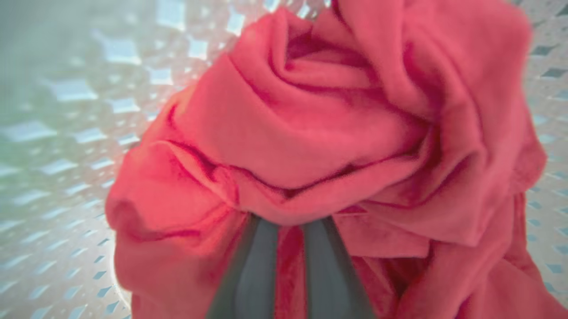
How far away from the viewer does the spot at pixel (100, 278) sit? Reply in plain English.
From the viewpoint of this photo, the spot at pixel (100, 278) is 136 millimetres away.
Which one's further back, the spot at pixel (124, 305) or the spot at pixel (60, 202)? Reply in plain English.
Checking the spot at pixel (124, 305) against the spot at pixel (60, 202), the farther from the camera turns out to be the spot at pixel (124, 305).
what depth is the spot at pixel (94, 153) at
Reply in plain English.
Seen from the camera, the spot at pixel (94, 153) lies at a depth of 106 millimetres.
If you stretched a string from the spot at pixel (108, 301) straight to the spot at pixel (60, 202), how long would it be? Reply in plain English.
The estimated distance from the spot at pixel (60, 202) to the spot at pixel (108, 301) is 76 millimetres.
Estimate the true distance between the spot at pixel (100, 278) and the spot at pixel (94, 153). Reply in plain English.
The actual distance between the spot at pixel (100, 278) and the spot at pixel (94, 153) is close to 89 millimetres.
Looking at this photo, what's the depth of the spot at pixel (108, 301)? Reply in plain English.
In camera coordinates, the spot at pixel (108, 301) has a depth of 137 millimetres.
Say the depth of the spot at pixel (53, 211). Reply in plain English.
The picture puts the spot at pixel (53, 211) at a depth of 107 millimetres.
